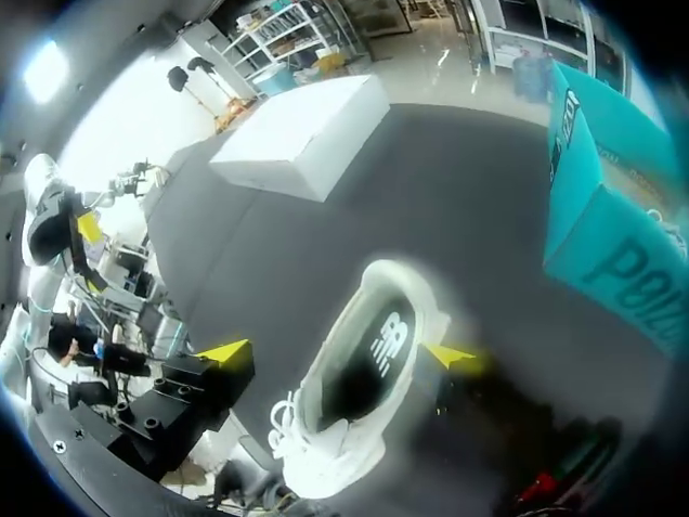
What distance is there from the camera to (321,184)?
36.3 cm

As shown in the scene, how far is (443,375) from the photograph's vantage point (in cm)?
7.5

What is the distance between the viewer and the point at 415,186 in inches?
12.44

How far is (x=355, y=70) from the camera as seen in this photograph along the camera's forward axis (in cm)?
235.5

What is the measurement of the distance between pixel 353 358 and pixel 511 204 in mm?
277

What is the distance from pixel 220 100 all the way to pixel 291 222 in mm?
4872

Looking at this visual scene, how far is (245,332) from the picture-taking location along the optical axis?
1.117 ft

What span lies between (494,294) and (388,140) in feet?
1.051

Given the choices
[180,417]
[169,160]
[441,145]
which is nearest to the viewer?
[180,417]

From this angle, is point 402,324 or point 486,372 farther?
point 402,324

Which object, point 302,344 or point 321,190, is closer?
point 302,344

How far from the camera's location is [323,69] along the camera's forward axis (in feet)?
7.192

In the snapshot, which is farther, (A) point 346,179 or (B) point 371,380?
(A) point 346,179

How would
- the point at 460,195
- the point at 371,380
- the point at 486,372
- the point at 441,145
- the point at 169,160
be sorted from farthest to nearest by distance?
the point at 169,160 → the point at 441,145 → the point at 460,195 → the point at 371,380 → the point at 486,372

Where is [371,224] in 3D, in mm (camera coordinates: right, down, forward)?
(38, -48, 321)

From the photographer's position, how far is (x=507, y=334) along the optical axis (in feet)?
0.627

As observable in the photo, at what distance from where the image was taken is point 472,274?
9.24 inches

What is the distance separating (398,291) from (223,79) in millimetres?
5223

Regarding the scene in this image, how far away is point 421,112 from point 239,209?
0.464m

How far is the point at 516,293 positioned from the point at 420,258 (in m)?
0.127

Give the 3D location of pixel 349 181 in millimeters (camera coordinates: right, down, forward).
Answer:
(9, -131, 376)

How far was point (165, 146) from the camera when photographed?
2.797 m

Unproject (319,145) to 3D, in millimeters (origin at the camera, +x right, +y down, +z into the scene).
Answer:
(-39, -177, 328)
